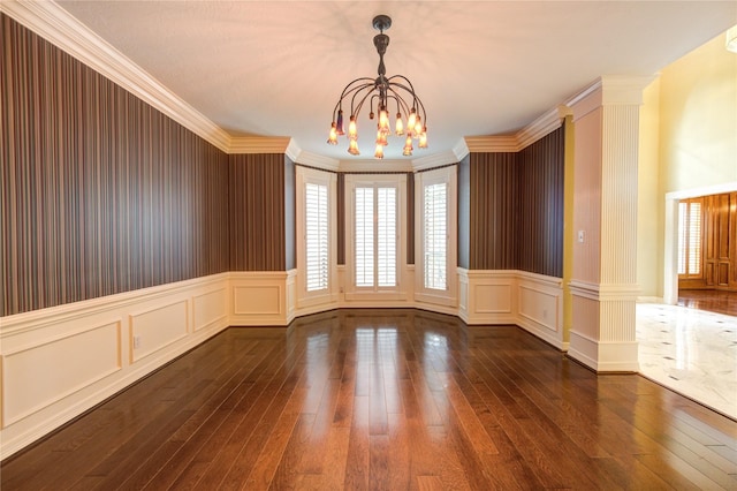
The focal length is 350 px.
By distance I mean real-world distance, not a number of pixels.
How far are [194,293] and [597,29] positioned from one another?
458 cm

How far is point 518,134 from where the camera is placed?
4.86 m

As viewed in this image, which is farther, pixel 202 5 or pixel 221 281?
pixel 221 281

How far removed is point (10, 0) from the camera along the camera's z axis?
2021 millimetres

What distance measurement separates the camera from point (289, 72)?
3043mm

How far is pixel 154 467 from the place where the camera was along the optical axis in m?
1.94

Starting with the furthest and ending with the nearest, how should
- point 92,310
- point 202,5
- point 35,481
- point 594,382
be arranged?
point 594,382, point 92,310, point 202,5, point 35,481

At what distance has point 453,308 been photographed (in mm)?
5781

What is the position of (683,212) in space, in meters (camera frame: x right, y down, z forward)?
(8.35, -0.87, 9.20)

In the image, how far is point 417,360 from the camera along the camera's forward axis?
367 cm

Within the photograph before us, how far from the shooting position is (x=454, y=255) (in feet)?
18.8

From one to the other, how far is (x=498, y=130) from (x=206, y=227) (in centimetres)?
410

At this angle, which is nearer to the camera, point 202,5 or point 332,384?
point 202,5

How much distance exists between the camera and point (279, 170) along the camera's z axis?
5.12 metres

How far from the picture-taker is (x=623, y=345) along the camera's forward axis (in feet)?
10.9

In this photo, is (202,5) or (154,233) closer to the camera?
(202,5)

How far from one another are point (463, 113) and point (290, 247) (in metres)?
3.10

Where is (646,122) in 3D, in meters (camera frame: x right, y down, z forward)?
(6.04, -2.66, 7.53)

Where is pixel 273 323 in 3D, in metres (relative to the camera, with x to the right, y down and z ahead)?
(-1.40, 1.15, 5.12)

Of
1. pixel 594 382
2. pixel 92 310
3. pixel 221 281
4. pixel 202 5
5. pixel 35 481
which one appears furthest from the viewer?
pixel 221 281

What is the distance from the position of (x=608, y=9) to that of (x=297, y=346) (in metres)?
4.14

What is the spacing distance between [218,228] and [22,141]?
2746 mm

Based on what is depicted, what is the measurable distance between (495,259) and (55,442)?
16.5ft
